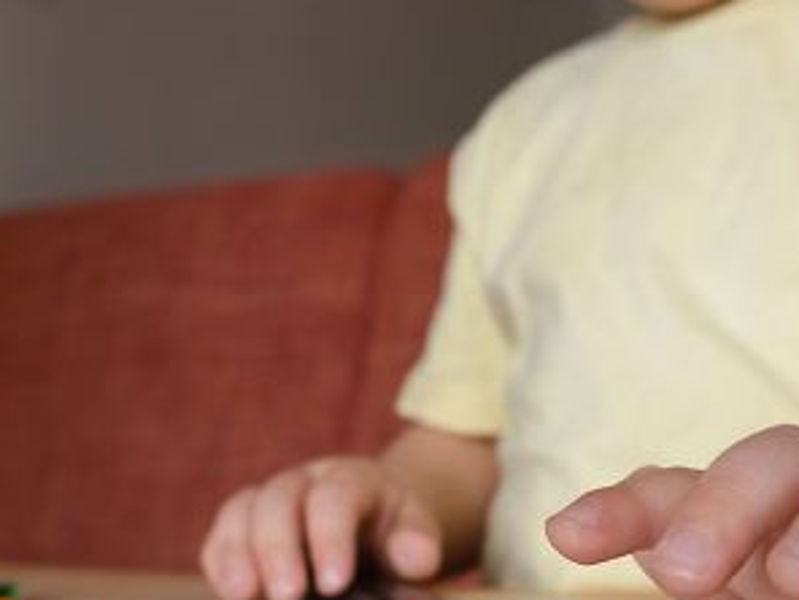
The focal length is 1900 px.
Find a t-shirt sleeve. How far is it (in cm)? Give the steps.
Position in the image: (460, 333)
Edge pixels: (457, 431), (471, 141)
Span in pixels = sqrt((471 - 457)^2 + (431 - 141)^2) = 290 px
Actual span: about 11.4 cm
Distance = focal length * actual span / span in pixels = 1900 * 11.4 / 290 = 74.7 cm
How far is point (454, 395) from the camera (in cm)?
74.1
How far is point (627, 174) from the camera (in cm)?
65.6
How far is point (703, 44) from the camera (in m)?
0.658
